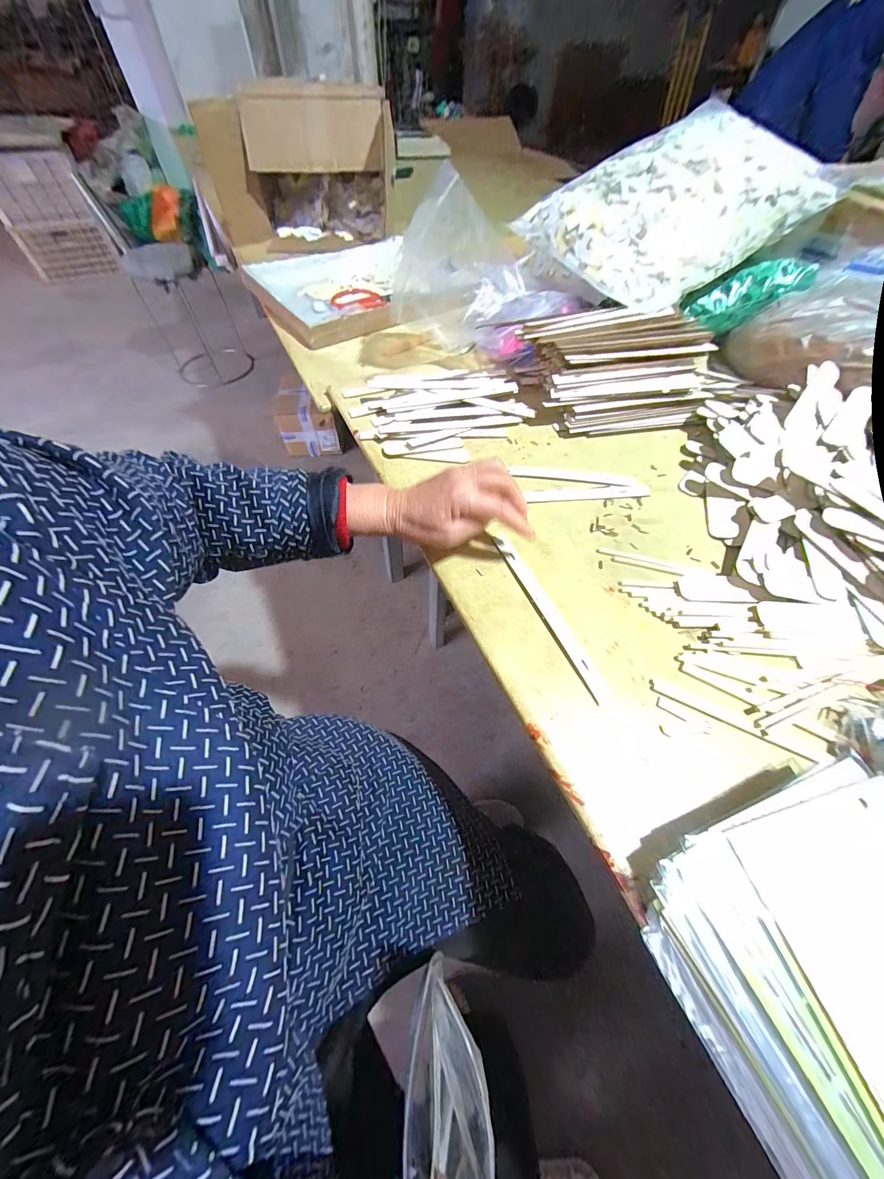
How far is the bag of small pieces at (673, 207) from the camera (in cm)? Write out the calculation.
Edges: (512, 230), (837, 190)
Physical size ≈ 47.8 cm
Size in pixels = √((837 − 512)² + (230 − 190)²) = 327 px
Focal length ≈ 370 px
Distance = focal length × physical size ÷ size in pixels = 370 × 47.8 ÷ 327 = 54.1 cm
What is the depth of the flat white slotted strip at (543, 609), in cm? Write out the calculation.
Edges: (496, 533), (607, 702)
Physical size ≈ 19.7 cm
Size in pixels = √((607 − 496)² + (702 − 533)²) = 202 px
Distance = focal length × physical size ÷ size in pixels = 370 × 19.7 ÷ 202 = 36.1 cm
